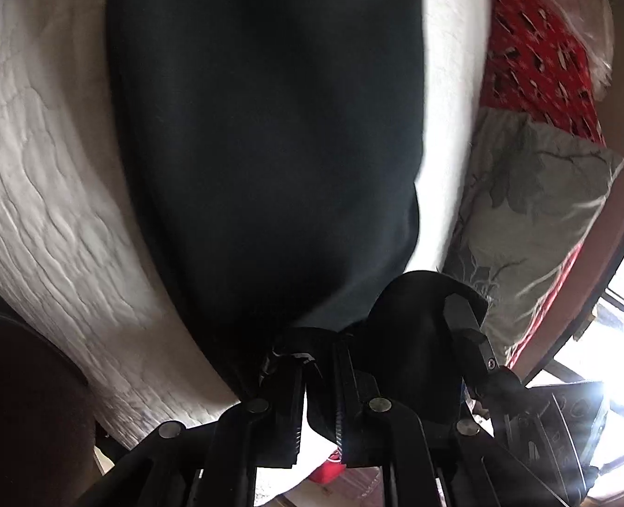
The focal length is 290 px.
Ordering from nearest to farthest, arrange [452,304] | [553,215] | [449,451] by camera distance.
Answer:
[449,451], [452,304], [553,215]

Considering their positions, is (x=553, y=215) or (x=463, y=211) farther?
(x=463, y=211)

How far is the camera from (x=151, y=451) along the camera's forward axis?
50mm

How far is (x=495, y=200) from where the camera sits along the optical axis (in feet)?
1.416

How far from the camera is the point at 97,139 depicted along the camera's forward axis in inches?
2.49

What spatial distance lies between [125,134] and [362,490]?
2.568 meters

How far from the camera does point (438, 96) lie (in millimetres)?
204

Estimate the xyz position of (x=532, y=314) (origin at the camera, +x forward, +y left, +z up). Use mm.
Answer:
(471, -472, -121)

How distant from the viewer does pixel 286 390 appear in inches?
3.29

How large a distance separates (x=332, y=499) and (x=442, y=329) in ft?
8.802

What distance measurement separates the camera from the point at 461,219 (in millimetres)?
508

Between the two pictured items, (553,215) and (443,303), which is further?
(553,215)

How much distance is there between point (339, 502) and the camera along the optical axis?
180.1cm

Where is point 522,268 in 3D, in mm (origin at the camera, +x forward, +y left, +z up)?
(433, -396, -20)

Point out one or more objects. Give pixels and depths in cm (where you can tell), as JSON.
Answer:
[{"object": "white quilted bed", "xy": [34, 193]}, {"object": "black pants", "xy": [265, 155]}, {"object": "grey floral pillow", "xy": [530, 202], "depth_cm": 37.6}]

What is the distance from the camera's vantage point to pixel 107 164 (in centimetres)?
7.0

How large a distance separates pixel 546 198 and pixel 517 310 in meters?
0.256

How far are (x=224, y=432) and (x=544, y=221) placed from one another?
1.733 feet
